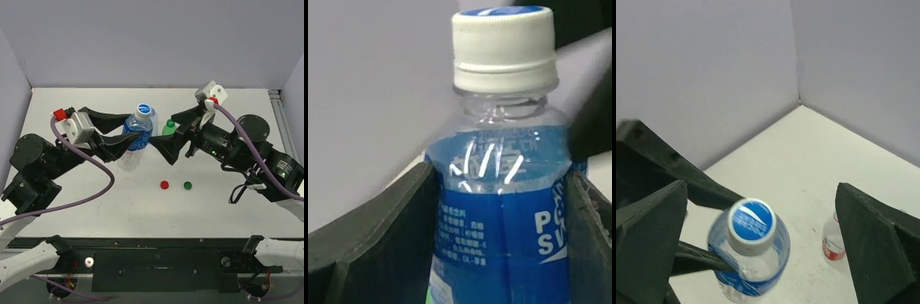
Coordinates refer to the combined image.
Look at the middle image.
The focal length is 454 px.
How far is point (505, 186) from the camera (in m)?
0.12
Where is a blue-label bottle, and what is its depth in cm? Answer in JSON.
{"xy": [504, 276], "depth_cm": 12.5}
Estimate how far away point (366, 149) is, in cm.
83.9
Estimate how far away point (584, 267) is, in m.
0.10
